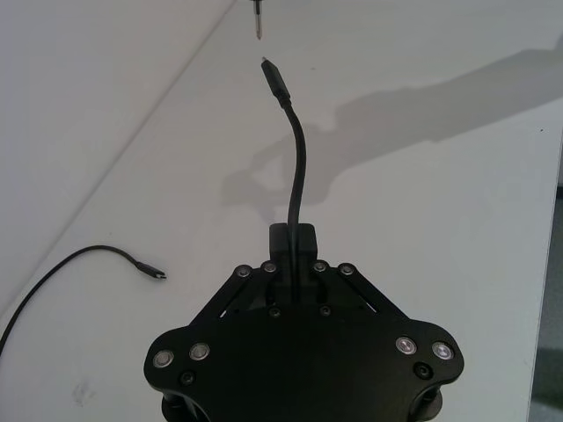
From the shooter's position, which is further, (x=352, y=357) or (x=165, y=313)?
(x=165, y=313)

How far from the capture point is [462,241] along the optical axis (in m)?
0.246

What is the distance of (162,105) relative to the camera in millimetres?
464

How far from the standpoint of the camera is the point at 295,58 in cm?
43.1

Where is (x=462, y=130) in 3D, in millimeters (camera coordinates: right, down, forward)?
(157, -71, 297)

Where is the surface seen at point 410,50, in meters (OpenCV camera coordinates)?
(0.140, -0.175, 0.370)

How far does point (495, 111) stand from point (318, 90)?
0.174 meters

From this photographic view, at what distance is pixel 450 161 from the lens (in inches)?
11.17

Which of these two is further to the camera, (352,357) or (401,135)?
(401,135)

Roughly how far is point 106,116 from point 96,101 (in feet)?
0.068

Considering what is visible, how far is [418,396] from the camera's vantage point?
0.087 metres

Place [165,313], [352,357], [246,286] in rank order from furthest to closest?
1. [165,313]
2. [246,286]
3. [352,357]

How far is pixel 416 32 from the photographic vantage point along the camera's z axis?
1.258 feet

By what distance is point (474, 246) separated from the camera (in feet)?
0.794

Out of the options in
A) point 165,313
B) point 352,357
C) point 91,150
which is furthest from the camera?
point 91,150

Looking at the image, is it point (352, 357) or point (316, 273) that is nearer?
point (352, 357)

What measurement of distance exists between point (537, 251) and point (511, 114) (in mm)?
129

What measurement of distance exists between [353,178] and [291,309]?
0.210 m

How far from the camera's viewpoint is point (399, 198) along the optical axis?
0.279m

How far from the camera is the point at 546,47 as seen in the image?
1.049ft

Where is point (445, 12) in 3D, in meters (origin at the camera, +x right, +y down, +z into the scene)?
(0.186, -0.225, 0.386)

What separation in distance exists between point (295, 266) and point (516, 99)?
10.96 inches

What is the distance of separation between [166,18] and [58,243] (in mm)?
318
